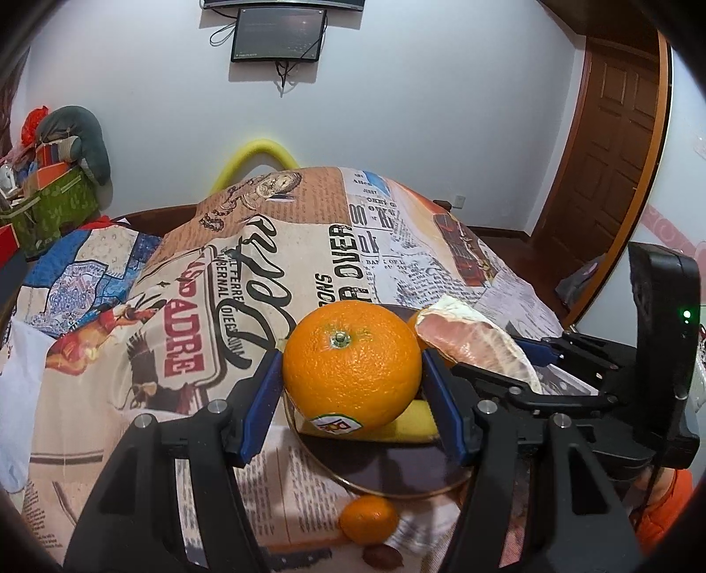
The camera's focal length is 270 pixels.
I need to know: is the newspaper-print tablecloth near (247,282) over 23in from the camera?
No
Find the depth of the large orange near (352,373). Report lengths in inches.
That's 3.7in.
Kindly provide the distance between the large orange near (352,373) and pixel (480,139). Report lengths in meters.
Roughly 1.807m in a straight line.
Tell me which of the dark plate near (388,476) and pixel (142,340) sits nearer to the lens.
the dark plate near (388,476)
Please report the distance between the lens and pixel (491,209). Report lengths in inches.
Depth: 71.4in.
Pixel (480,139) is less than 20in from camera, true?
No
